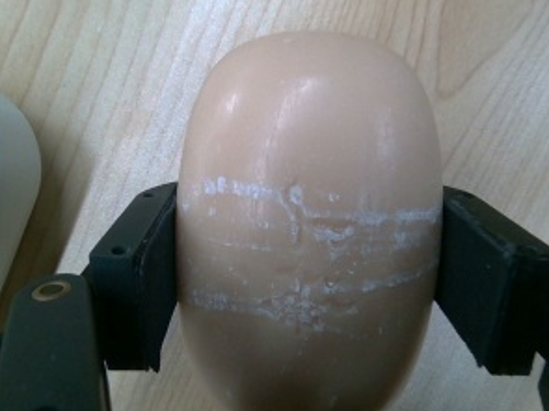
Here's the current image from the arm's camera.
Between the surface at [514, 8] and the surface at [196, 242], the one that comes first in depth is the surface at [196, 242].
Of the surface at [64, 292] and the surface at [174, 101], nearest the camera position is the surface at [64, 292].
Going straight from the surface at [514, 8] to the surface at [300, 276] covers 10.1 cm.
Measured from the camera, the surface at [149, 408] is 12.1 cm away.
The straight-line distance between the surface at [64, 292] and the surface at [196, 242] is 2.3 cm.
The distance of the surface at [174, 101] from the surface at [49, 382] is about 8.3 cm.
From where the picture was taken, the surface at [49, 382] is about 4.9 cm away.
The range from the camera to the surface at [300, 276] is 7.0 cm.
